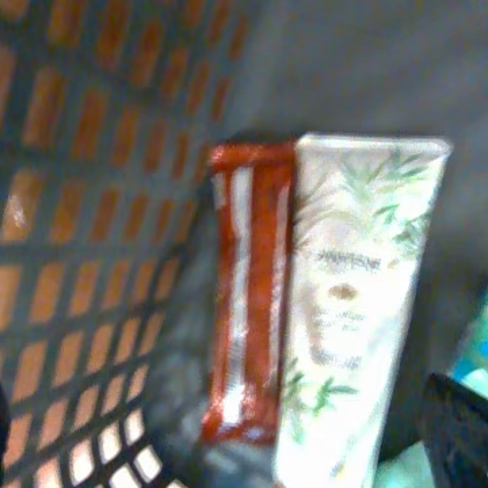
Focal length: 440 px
If the robot exchanged the positions of the red packet @ (250, 285) and the white tube @ (351, 298), would the red packet @ (250, 285) appear on the right or left of the white tube @ (351, 298)?
right
To drag the white tube @ (351, 298) away from the red packet @ (250, 285), should I pull it rightward in the picture?
yes
